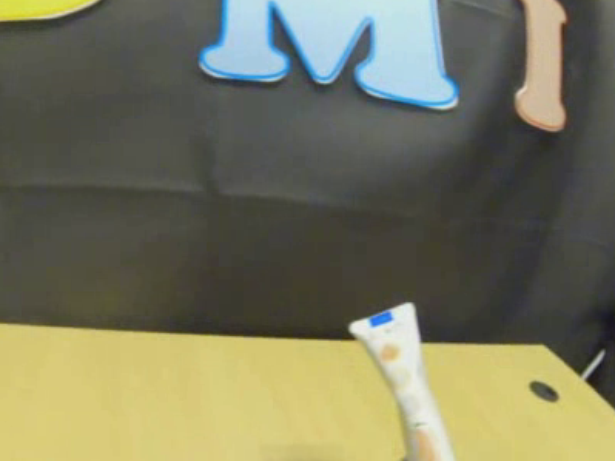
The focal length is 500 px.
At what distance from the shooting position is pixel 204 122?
2.337 ft

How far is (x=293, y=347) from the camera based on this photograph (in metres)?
0.653

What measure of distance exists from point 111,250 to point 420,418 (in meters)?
0.552

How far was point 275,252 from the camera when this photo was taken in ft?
2.575

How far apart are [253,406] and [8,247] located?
17.86 inches

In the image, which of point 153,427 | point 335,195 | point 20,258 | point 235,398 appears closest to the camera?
point 153,427

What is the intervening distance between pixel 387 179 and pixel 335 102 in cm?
16.7

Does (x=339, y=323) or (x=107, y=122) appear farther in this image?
(x=339, y=323)

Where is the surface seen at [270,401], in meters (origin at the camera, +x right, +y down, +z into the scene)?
(-0.032, 0.210, 0.509)

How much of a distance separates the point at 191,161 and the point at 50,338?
361 mm

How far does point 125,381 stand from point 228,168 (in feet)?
1.313

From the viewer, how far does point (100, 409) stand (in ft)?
1.344

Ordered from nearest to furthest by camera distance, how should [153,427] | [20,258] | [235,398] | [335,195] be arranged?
[153,427] < [235,398] < [20,258] < [335,195]

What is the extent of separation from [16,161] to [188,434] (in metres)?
0.506

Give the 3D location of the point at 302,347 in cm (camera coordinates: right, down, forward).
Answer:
(-0.2, 17.9, 66.1)

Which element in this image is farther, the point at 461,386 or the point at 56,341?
the point at 461,386

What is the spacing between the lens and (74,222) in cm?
66.0

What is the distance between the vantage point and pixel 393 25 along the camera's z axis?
80.1 cm

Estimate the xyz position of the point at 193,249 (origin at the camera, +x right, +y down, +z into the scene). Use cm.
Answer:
(-17.5, 3.2, 73.5)

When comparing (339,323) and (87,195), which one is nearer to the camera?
(87,195)

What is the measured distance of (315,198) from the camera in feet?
2.606

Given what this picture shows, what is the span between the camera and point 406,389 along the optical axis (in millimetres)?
301

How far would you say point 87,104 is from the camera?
25.38 inches
